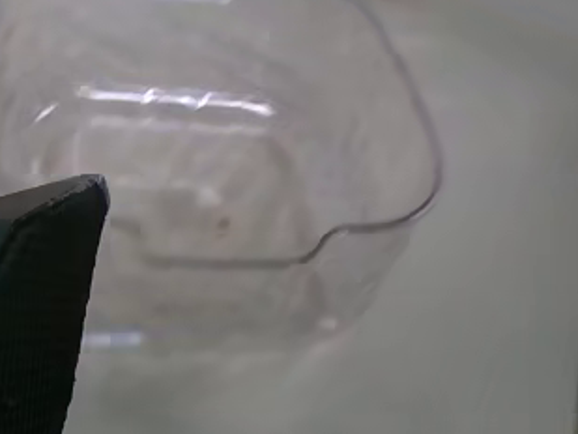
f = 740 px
Range to point [515, 354]? Use cm.
29.9
I need the actual distance from point [210, 335] to point [42, 199], not the on-screen one. Use cm.
18.5
How far apart are point [543, 382] and point [204, 128] in real space, point to point? Use cm.
17.8
please estimate depth for point [165, 197]
Use cm.
30.2
